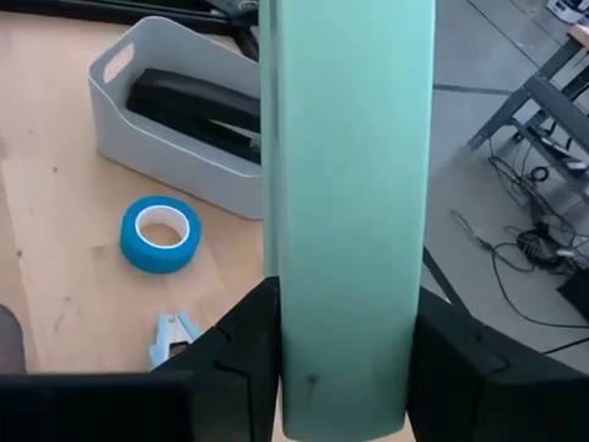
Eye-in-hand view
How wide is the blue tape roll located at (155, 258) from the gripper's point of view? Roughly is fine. approximately 6 cm
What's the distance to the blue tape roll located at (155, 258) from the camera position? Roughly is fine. approximately 31 cm
